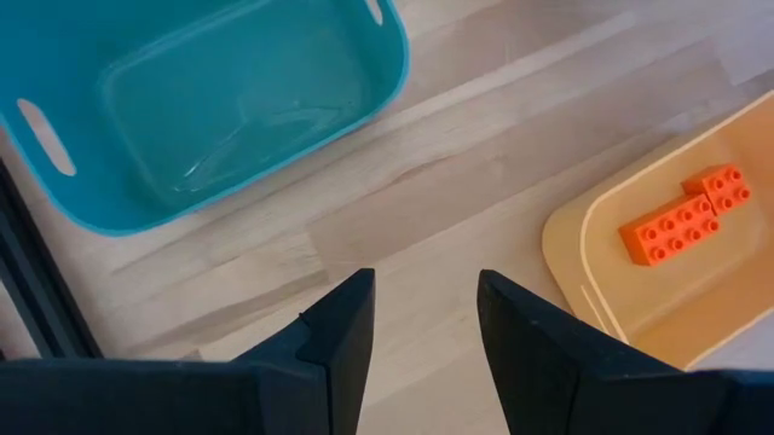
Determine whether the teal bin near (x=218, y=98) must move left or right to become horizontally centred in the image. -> right
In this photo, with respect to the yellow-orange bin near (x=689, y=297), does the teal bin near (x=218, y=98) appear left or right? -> left
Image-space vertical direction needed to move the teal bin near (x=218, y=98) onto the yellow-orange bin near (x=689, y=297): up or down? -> down
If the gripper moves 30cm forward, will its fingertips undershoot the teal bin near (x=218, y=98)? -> no
